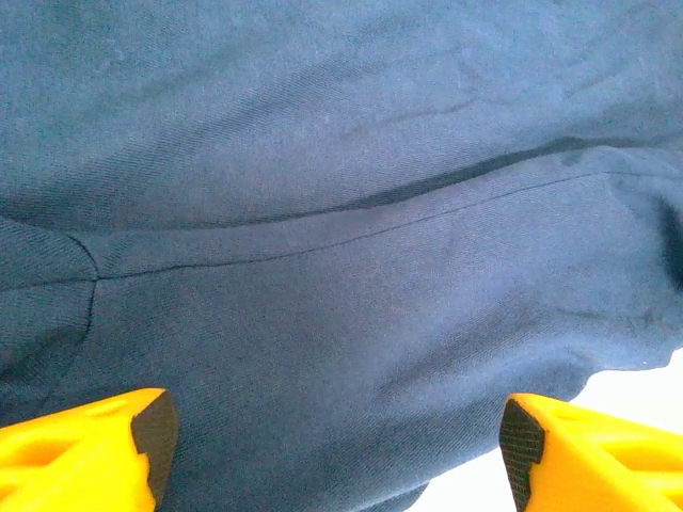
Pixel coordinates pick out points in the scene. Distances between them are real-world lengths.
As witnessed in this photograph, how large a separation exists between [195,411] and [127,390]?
1.8 cm

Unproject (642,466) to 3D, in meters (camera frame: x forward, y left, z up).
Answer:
(0.071, -0.053, -0.036)

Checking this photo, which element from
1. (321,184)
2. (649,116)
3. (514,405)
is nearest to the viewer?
(514,405)

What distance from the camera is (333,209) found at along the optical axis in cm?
14.2

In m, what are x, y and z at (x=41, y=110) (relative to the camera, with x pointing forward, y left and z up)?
(0.103, 0.073, 0.037)

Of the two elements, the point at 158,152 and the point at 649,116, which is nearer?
the point at 158,152

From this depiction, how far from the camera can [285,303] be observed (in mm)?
130

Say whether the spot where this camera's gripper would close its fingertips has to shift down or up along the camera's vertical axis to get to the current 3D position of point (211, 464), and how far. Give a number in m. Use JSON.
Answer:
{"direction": "down", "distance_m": 0.021}

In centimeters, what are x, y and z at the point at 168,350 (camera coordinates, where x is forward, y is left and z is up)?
(11.0, 4.4, -2.4)

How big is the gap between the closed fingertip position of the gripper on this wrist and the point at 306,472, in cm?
4.3

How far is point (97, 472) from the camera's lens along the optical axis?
66 mm

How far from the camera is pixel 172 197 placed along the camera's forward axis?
4.58 inches

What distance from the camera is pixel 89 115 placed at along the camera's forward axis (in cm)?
10.8

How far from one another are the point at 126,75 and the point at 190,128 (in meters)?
0.02

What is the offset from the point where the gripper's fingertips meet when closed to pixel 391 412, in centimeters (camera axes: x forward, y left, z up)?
(5.0, -1.9, -1.8)

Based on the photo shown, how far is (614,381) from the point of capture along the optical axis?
0.696 ft

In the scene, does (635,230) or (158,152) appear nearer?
(158,152)

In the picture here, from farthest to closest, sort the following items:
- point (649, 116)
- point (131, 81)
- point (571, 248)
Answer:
point (649, 116) > point (571, 248) > point (131, 81)

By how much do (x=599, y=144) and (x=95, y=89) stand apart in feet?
0.79

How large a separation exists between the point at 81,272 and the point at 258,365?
0.05 meters

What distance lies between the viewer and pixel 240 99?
12.9 cm

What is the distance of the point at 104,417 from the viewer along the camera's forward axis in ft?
0.25

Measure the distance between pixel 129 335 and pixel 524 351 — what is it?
0.495 ft

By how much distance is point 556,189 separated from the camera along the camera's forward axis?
20.4cm

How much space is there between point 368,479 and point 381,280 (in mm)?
65

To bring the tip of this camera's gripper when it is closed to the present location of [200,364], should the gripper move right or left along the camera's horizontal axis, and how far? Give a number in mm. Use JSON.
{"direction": "left", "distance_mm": 37}

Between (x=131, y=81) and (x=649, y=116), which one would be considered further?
(x=649, y=116)
